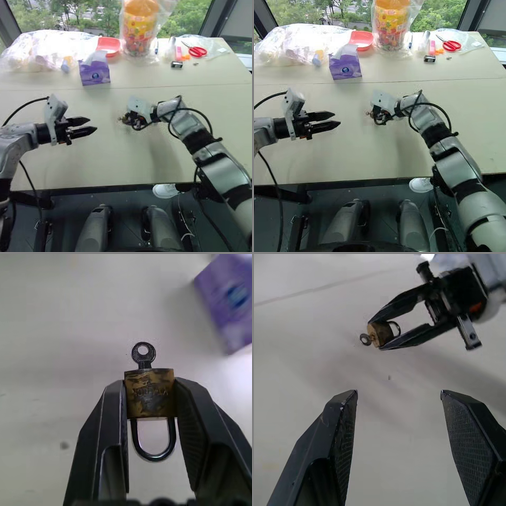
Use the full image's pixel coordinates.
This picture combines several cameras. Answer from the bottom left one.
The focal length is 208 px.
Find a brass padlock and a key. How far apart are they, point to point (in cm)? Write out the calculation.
Brass padlock: pixel (149, 392), depth ≈ 9.3 cm
Key: pixel (143, 354), depth ≈ 10.7 cm
Offset across the image ≈ 1.9 cm
Depth offset = 10.7 − 9.3 = 1.4 cm
Straight-line distance = √(offset across the image² + depth offset²) = √(1.9² + 1.4²) = 2.4 cm
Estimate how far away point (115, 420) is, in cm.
6.8
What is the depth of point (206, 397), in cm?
7.4
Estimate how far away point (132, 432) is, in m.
0.094
